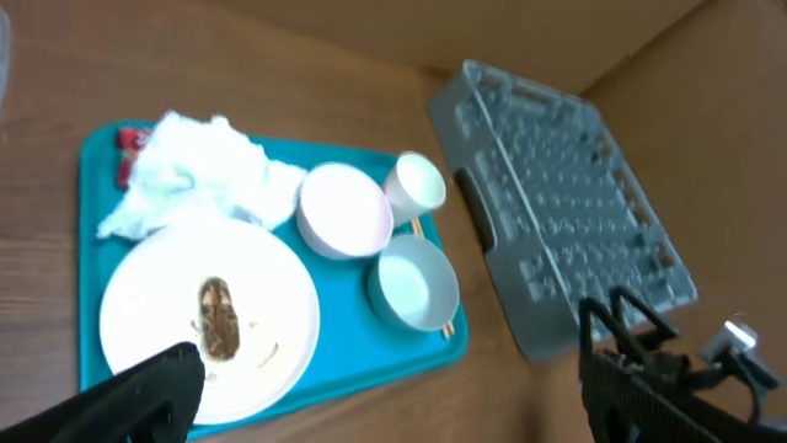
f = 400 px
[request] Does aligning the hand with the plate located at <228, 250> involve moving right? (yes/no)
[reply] no
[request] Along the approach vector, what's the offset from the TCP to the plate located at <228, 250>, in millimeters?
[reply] around 268 millimeters
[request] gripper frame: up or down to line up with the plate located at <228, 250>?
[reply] down
